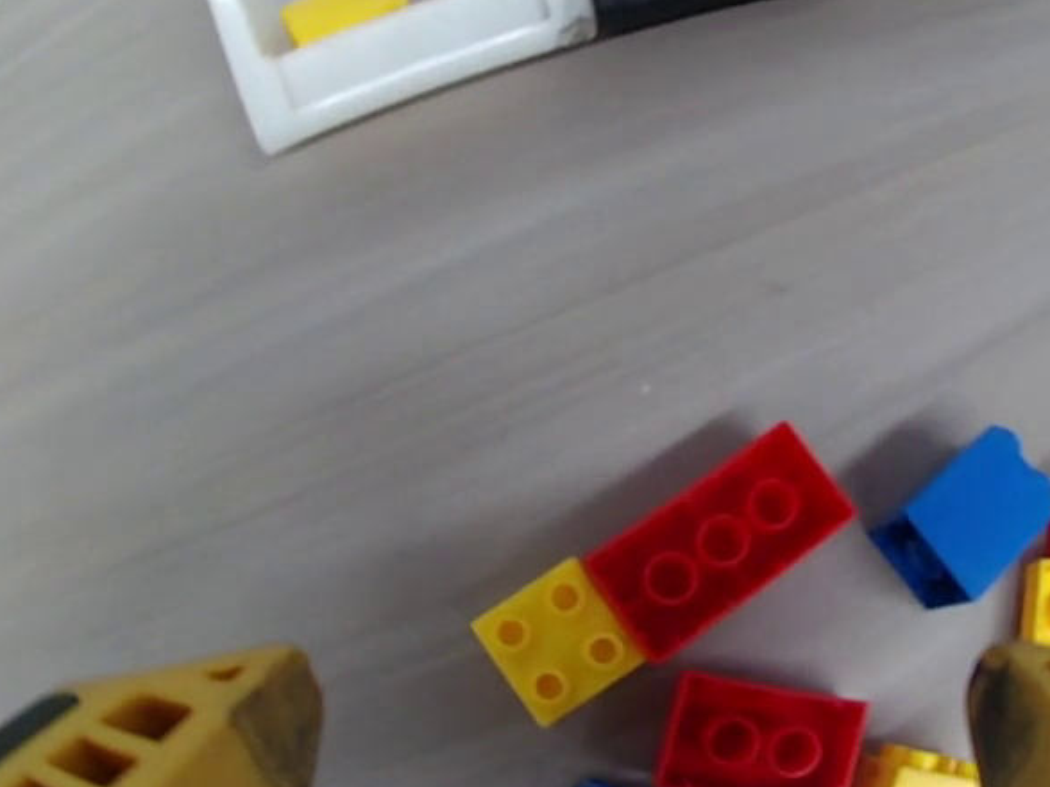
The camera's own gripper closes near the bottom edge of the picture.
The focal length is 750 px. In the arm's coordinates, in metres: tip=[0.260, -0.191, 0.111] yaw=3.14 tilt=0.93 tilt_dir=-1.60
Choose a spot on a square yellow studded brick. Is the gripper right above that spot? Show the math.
Square yellow studded brick: pixel (551, 637)
Going straight down, the gripper lands at: (622, 688)
Error right in the image ≈ -0.018 m
Error up in the image ≈ 0.013 m
Image right, in the arm's axes = (cos(yaw), sin(yaw)) = (cos(3.14), sin(3.14)) = (-1.000, 0.002)
Image up, in the arm's axes = (-sin(yaw), cos(yaw)) = (-0.002, -1.000)
Move = error right × image right + error up × image up = -0.018 × (-1.000, 0.002) + 0.013 × (-0.002, -1.000) = (0.018, -0.013) m
New position = tip + move = (0.260, -0.191) + (0.018, -0.013) = (0.278, -0.204) m
Distance to move = √(0.018² + (-0.013)²) = 0.022 m
Lined up (within 0.02 m)? 0.022 ≥ 0.02, so no
